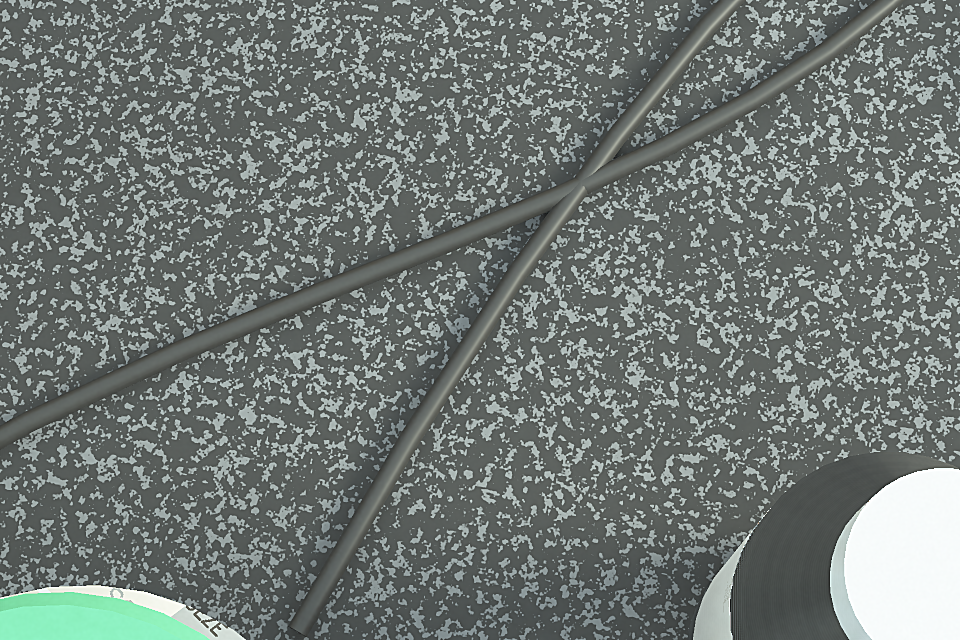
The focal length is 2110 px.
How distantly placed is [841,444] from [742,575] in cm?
10.6

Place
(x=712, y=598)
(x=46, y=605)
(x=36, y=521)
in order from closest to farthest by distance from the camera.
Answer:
1. (x=46, y=605)
2. (x=712, y=598)
3. (x=36, y=521)

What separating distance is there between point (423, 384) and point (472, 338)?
1.4cm

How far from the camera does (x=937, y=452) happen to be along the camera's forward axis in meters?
0.441

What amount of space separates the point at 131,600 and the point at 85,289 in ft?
0.514

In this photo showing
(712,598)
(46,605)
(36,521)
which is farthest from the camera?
(36,521)

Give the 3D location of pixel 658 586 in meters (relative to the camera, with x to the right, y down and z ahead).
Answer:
(0.037, 0.055, 0.435)

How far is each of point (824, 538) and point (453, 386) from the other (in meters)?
0.132

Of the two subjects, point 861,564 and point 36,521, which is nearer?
point 861,564

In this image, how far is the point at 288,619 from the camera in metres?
0.433

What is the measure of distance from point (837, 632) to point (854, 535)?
0.072ft

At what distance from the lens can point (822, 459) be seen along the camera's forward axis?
17.37 inches

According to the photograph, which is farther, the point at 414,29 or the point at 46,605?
the point at 414,29

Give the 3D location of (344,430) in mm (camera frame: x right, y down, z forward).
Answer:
(-28, 23, 443)

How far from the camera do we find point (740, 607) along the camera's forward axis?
0.341 meters

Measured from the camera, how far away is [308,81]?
1.517 feet

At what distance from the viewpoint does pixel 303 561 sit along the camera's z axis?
17.16 inches

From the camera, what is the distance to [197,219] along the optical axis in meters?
0.454

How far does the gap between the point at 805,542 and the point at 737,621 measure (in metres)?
0.023

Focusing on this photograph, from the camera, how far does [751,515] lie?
17.25 inches

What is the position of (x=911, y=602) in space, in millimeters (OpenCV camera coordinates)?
(61, 40, 301)

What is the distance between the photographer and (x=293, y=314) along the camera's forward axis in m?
0.446
